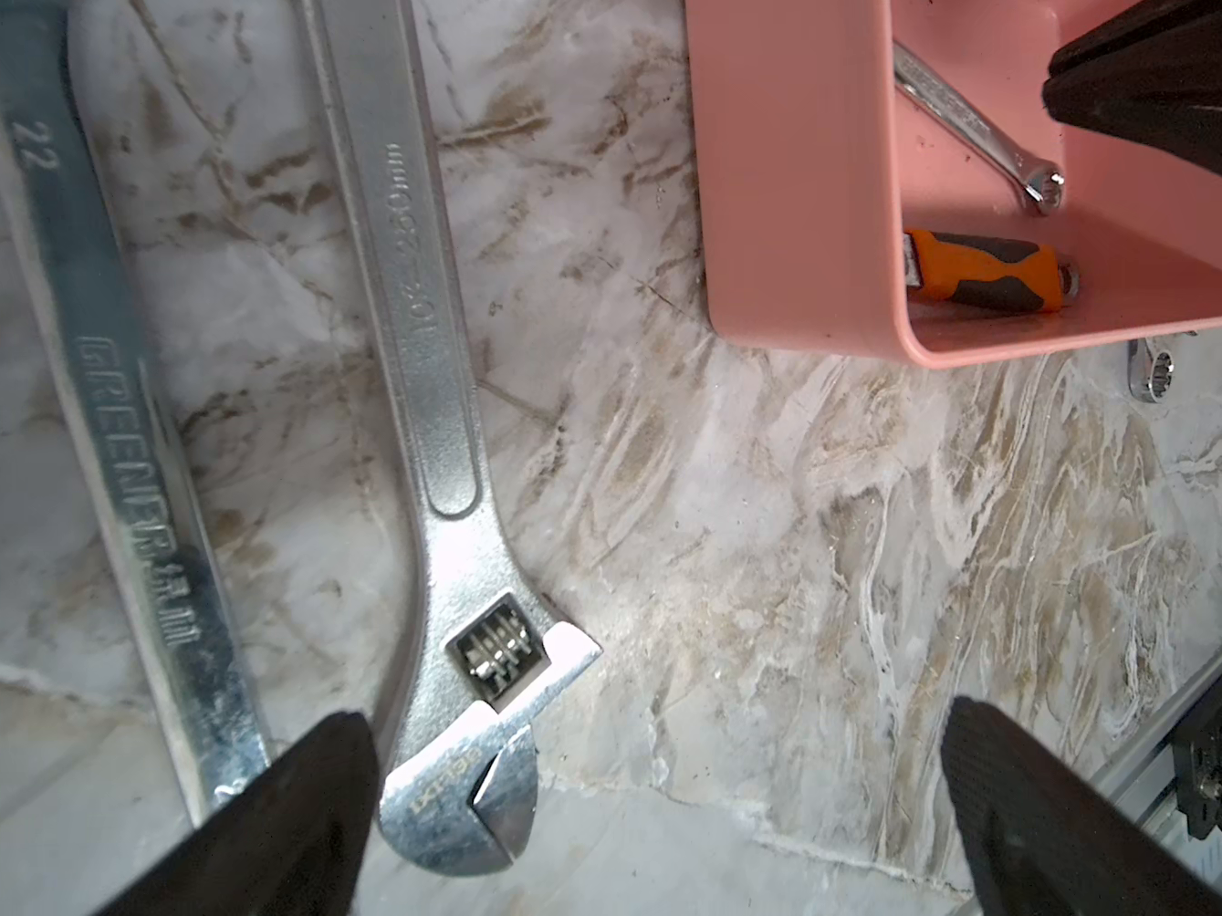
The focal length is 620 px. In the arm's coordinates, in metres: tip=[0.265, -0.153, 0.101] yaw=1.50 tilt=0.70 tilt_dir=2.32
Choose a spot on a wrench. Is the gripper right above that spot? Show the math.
Wrench: at (491, 651)
Going straight down, the gripper lands at: (515, 598)
Gap right in the image: about -0.006 m
Gap up in the image: about -0.012 m
Image right, in the arm's axes = (cos(yaw), sin(yaw)) = (cos(1.50), sin(1.50)) = (0.071, 0.997)
Image up, in the arm's axes = (-sin(yaw), cos(yaw)) = (-0.997, 0.071)
Move = gap right * image right + gap up * image up = -0.006 * (0.071, 0.997) + (-0.012) * (-0.997, 0.071) = (0.012, -0.007) m
New position = tip + move = (0.265, -0.153) + (0.012, -0.007) = (0.277, -0.160) m
Distance to move = sqrt(0.012^2 + (-0.007)^2) = 0.014 m
Lined up (within 0.02 m)? 0.014 < 0.02, so yes
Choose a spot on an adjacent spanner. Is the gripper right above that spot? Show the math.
Adjacent spanner: at (1032, 172)
Going straight down, the gripper lands at: (515, 598)
Gap right in the image: about 0.234 m
Gap up in the image: about 0.145 m
Image right, in the arm's axes = (cos(yaw), sin(yaw)) = (cos(1.50), sin(1.50)) = (0.071, 0.997)
Image up, in the arm's axes = (-sin(yaw), cos(yaw)) = (-0.997, 0.071)
Move = gap right * image right + gap up * image up = 0.234 * (0.071, 0.997) + 0.145 * (-0.997, 0.071) = (-0.128, 0.244) m
New position = tip + move = (0.265, -0.153) + (-0.128, 0.244) = (0.137, 0.091) m
Distance to move = sqrt((-0.128)^2 + 0.244^2) = 0.276 m
Lined up (within 0.02 m)? 0.276 >= 0.02, so no
